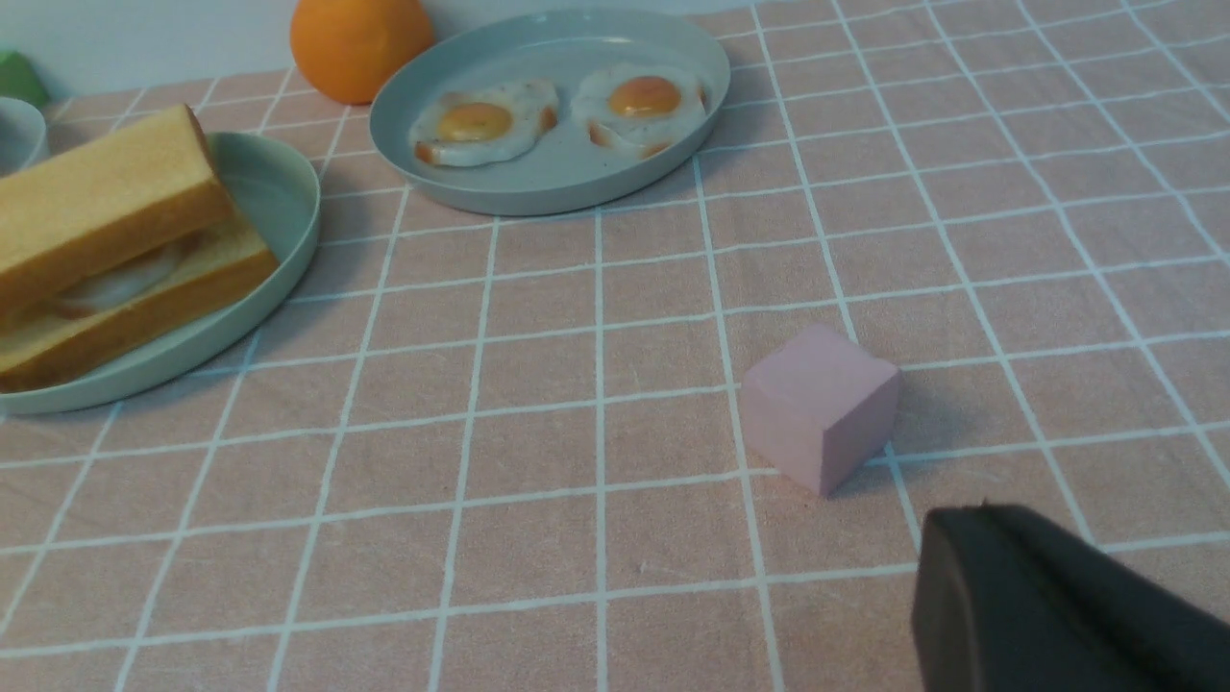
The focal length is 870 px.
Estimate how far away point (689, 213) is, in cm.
39.9
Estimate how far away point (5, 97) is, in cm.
51.6
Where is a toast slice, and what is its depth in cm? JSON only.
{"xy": [126, 193], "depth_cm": 37.5}
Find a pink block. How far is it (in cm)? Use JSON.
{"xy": [822, 390], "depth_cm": 26.4}
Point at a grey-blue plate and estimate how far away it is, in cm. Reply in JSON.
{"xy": [557, 44], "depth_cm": 52.8}
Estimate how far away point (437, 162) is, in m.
0.44
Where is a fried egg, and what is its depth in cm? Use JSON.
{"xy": [480, 126], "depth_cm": 45.9}
